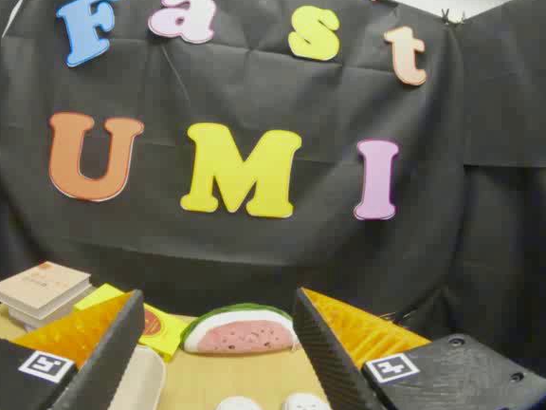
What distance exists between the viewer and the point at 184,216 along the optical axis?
91.4cm

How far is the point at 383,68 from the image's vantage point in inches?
38.91

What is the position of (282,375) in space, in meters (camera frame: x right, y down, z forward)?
(0.038, 0.450, 0.594)

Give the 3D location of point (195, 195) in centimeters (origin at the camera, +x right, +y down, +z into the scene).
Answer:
(-23.5, -2.9, 91.6)

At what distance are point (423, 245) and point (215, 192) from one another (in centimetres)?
81.9

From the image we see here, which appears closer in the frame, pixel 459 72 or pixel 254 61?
pixel 254 61

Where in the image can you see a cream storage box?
(134, 400)

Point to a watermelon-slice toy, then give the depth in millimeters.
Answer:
[240,330], 671 millimeters

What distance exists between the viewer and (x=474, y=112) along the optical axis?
40.20 inches

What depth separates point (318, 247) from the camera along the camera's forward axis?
1.007 m

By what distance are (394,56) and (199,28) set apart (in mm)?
753

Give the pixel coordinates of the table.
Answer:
[192,390]

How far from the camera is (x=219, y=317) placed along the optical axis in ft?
2.194

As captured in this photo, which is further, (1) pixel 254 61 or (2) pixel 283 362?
(1) pixel 254 61

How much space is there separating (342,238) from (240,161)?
1.484 feet

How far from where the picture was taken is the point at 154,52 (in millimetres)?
834

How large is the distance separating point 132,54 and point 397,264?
1281mm

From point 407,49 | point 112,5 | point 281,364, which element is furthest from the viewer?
point 407,49

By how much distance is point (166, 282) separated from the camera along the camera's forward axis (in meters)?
0.916

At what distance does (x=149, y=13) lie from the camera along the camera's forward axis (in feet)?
2.637
